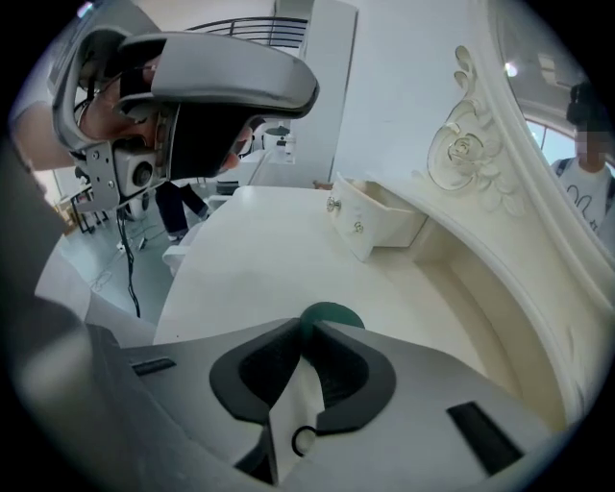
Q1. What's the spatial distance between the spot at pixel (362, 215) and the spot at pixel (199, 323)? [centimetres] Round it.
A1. about 20 centimeters

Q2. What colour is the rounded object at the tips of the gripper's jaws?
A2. Dark green

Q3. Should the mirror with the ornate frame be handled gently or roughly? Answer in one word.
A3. Gently

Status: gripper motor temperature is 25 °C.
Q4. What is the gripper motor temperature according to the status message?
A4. The gripper motor temperature is 25 °C.

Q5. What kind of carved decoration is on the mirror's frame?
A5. A rose with leaves

